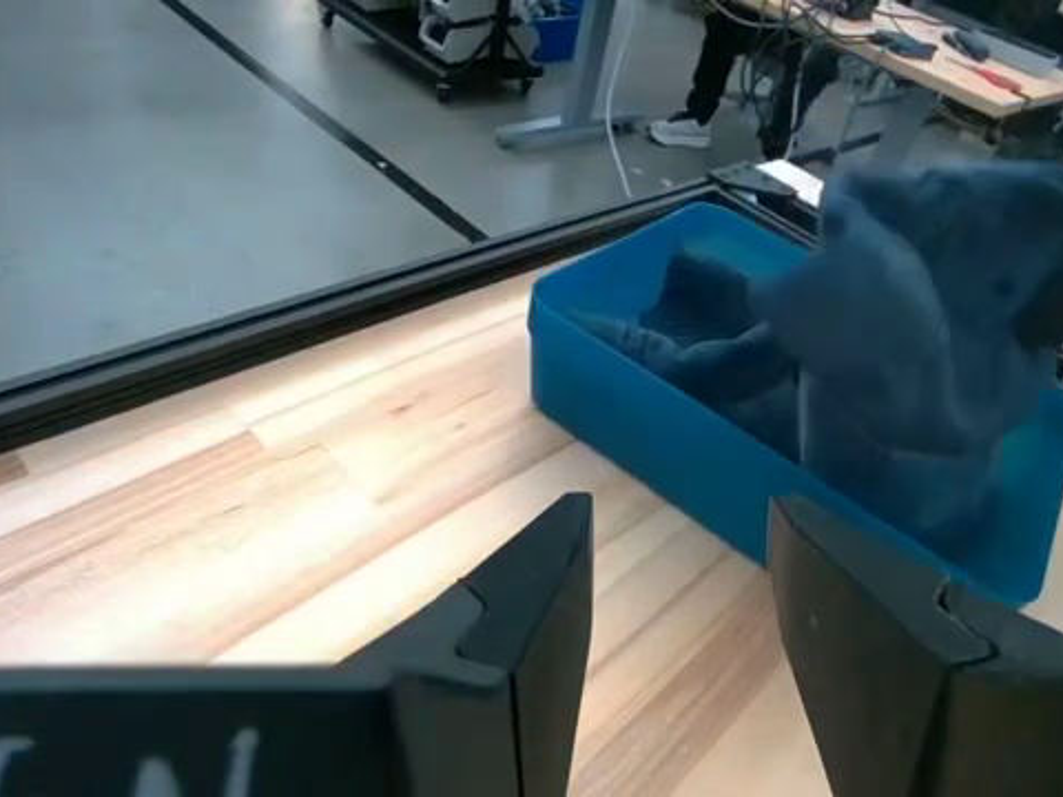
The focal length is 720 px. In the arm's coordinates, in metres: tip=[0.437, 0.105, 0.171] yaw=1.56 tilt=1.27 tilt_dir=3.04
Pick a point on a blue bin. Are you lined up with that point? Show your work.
Blue bin: at (636, 379)
Going straight down, the gripper lands: below the picture
Gap right in the picture ≈ 0.025 m
Gap up in the picture ≈ 0.185 m
Picture right, in the arm's axes = (cos(yaw), sin(yaw)) = (cos(1.56), sin(1.56)) = (0.011, 1.000)
Picture up, in the arm's axes = (-sin(yaw), cos(yaw)) = (-1.000, 0.011)
Move = gap right × picture right + gap up × picture up = 0.025 × (0.011, 1.000) + 0.185 × (-1.000, 0.011) = (-0.185, 0.027) m
New position = tip + move = (0.437, 0.105) + (-0.185, 0.027) = (0.252, 0.132) m
Distance to move = √((-0.185)² + 0.027²) = 0.187 m
Lined up (within 0.02 m)? 0.187 ≥ 0.02, so no
